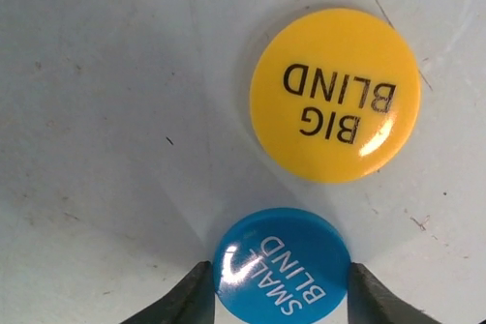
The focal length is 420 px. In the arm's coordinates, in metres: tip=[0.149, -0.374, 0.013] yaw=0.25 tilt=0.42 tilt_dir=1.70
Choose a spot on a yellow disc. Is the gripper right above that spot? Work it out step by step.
Yellow disc: at (334, 85)
Where the gripper would land: (282, 272)
Gap right in the picture ≈ 0.015 m
Gap up in the picture ≈ 0.065 m
Picture right, in the arm's axes = (cos(yaw), sin(yaw)) = (cos(0.25), sin(0.25)) = (0.969, 0.247)
Picture up, in the arm's axes = (-sin(yaw), cos(yaw)) = (-0.247, 0.969)
Move = gap right × picture right + gap up × picture up = 0.015 × (0.969, 0.247) + 0.065 × (-0.247, 0.969) = (-0.002, 0.067) m
New position = tip + move = (0.149, -0.374) + (-0.002, 0.067) = (0.147, -0.307) m
Distance to move = √((-0.002)² + 0.067²) = 0.067 m
Lined up (within 0.02 m)? 0.067 ≥ 0.02, so no
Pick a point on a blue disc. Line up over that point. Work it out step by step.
Blue disc: at (283, 257)
Where the gripper would land: (282, 272)
Gap right in the picture ≈ 0.000 m
Gap up in the picture ≈ 0.008 m
Picture right, in the arm's axes = (cos(yaw), sin(yaw)) = (cos(0.25), sin(0.25)) = (0.969, 0.247)
Picture up, in the arm's axes = (-sin(yaw), cos(yaw)) = (-0.247, 0.969)
Move = gap right × picture right + gap up × picture up = 0.000 × (0.969, 0.247) + 0.008 × (-0.247, 0.969) = (-0.002, 0.008) m
New position = tip + move = (0.149, -0.374) + (-0.002, 0.008) = (0.147, -0.366) m
Distance to move = √((-0.002)² + 0.008²) = 0.008 m
Lined up before moving (within 0.02 m)? 0.008 < 0.02, so yes
